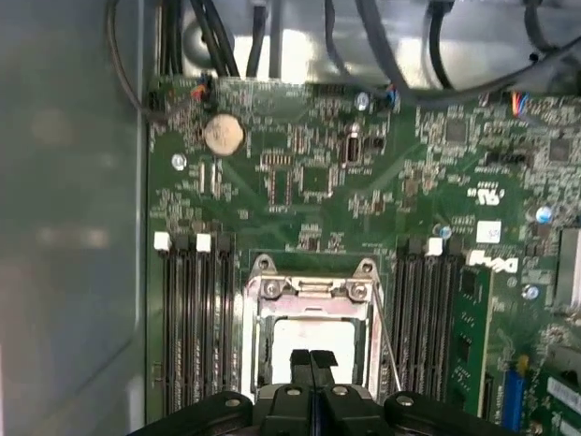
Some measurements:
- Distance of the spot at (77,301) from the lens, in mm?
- 135 millimetres
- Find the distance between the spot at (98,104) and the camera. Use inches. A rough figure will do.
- 6 inches
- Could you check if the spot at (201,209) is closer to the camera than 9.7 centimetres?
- No
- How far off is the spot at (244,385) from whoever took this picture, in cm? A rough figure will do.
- 20 centimetres
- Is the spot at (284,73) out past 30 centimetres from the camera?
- No
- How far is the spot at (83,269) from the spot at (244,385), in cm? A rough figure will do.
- 11 centimetres
